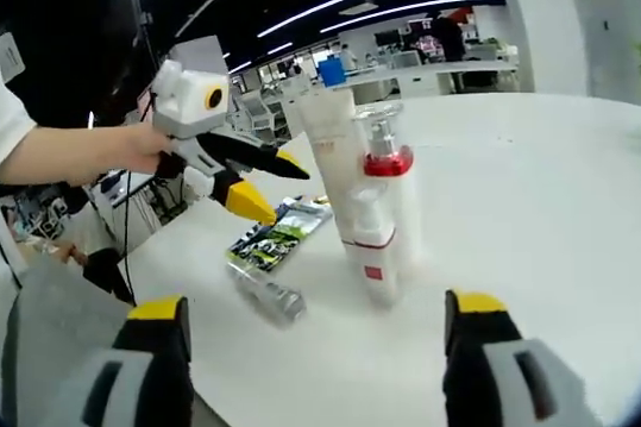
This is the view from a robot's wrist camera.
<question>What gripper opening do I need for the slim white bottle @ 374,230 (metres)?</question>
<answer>About 0.029 metres.</answer>
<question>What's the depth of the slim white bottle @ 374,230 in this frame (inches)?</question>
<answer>About 6.8 inches.</answer>
